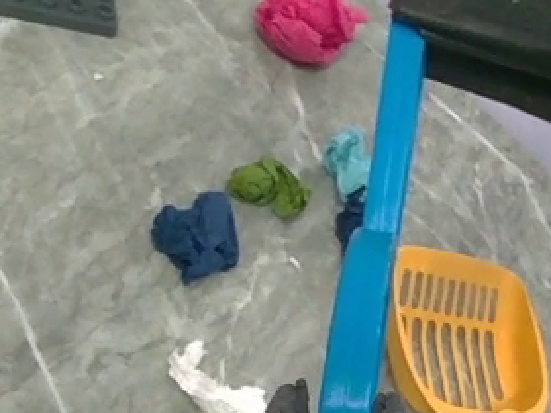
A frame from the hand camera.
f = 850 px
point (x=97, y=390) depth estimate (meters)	0.39
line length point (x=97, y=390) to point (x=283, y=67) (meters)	0.28
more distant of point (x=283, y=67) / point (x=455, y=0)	point (x=283, y=67)
